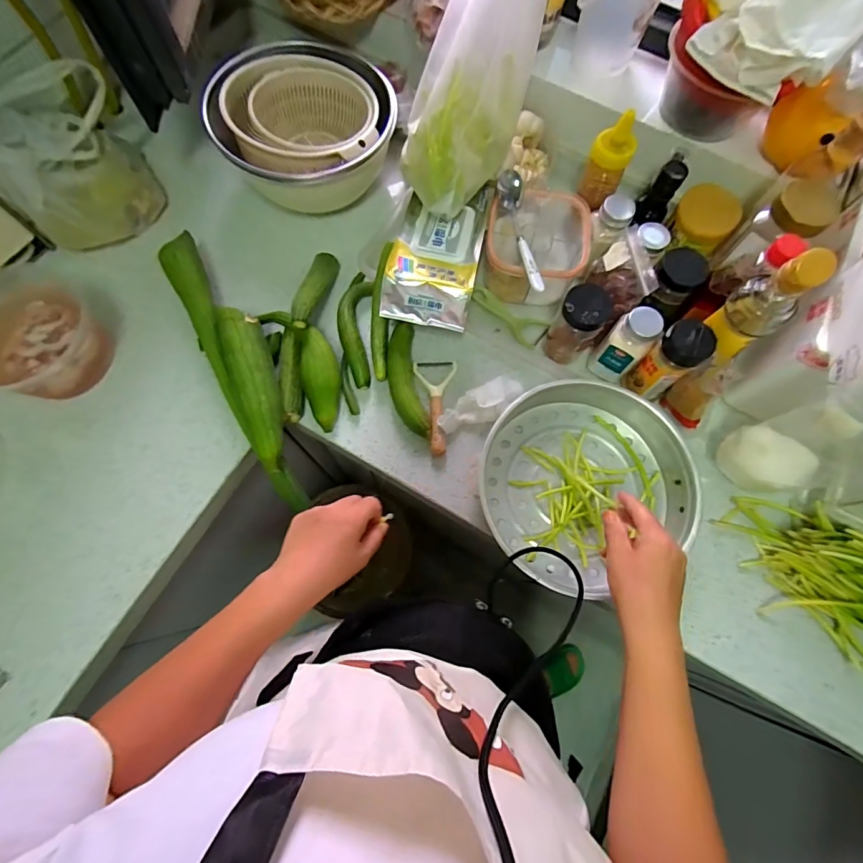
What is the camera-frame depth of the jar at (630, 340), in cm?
58.3
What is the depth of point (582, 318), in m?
0.56
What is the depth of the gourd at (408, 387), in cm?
61.1
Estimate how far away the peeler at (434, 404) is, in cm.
60.3
